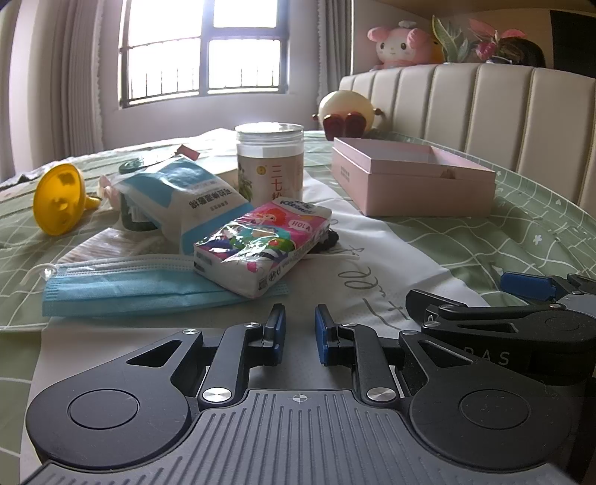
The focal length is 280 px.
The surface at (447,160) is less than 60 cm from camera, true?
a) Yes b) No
a
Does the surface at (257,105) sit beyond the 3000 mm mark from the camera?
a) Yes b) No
b
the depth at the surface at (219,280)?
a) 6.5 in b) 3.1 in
a
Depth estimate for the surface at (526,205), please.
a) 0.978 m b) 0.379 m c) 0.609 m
b
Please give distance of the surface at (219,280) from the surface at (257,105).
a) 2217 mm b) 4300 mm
a
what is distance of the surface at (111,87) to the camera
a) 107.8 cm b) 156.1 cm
b
